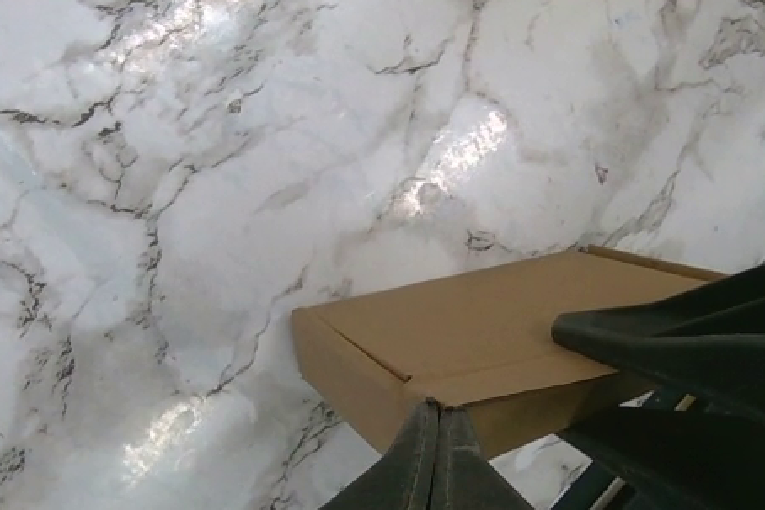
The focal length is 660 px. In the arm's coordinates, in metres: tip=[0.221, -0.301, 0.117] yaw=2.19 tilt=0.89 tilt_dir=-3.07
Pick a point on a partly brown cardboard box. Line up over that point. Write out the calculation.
Partly brown cardboard box: pixel (460, 340)
Where the gripper would land: (380, 390)
Offset right in the image ≈ 0.027 m
Offset up in the image ≈ 0.010 m
Image right, in the arm's axes = (cos(yaw), sin(yaw)) = (cos(2.19), sin(2.19)) = (-0.580, 0.814)
Image up, in the arm's axes = (-sin(yaw), cos(yaw)) = (-0.814, -0.580)
Move = offset right × image right + offset up × image up = 0.027 × (-0.580, 0.814) + 0.010 × (-0.814, -0.580) = (-0.024, 0.016) m
Goal = tip + move = (0.221, -0.301) + (-0.024, 0.016) = (0.197, -0.285) m
Distance to move = √((-0.024)² + 0.016²) = 0.029 m
Lined up already (within 0.02 m)? 0.029 ≥ 0.02, so no
